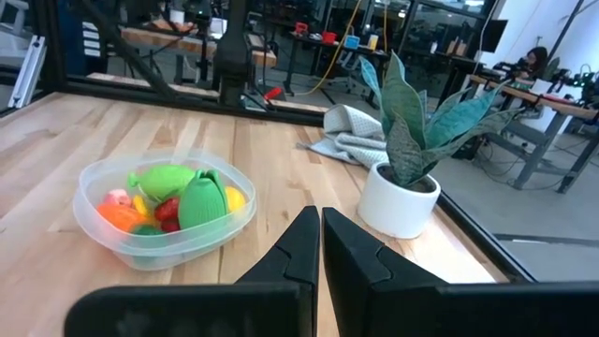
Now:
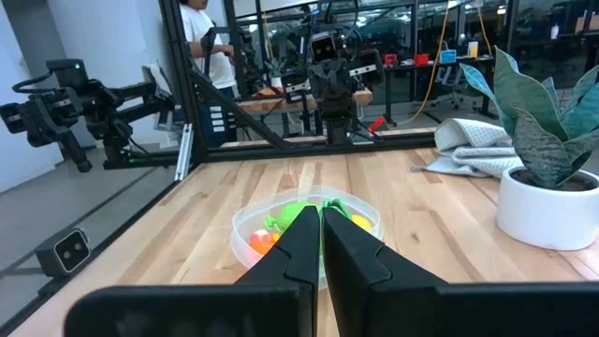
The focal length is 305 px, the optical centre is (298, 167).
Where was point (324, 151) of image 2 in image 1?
[213, 109]
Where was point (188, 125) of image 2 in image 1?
[39, 38]
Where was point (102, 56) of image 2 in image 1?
out of view
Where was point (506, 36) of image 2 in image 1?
[400, 40]
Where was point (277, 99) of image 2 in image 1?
[173, 37]
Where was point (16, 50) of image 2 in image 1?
out of view
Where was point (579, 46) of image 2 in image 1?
[447, 65]
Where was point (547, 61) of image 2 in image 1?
[423, 70]
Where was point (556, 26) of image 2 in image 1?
[436, 43]
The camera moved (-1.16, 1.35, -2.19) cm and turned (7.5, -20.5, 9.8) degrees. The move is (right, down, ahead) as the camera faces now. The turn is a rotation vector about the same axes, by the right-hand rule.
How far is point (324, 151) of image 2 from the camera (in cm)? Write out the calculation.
Same point in image 1: (213, 109)
Lens distortion: small
With the camera's turn undone = (213, 109) rotated by (-7.5, 20.5, -9.8) degrees = (320, 157)
Shift in y = 157 - 151 = 6 px, too small to triangulate
Depth ~ 76.1 cm
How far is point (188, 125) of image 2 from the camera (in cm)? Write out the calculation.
Same point in image 1: (39, 38)
Lens distortion: small
With the camera's turn undone = (39, 38) rotated by (-7.5, 20.5, -9.8) degrees = (182, 130)
Shift in x = 182 - 188 = -6 px, too small to triangulate
Depth ~ 75.0 cm
